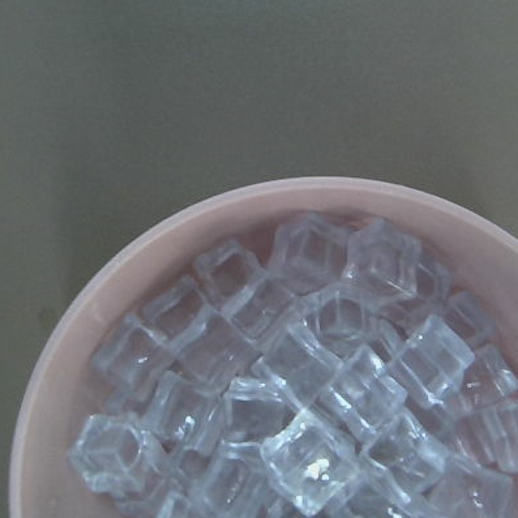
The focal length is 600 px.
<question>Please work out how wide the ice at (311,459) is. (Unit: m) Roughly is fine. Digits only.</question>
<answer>0.03</answer>
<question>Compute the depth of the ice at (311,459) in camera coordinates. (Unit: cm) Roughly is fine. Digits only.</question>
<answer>22</answer>
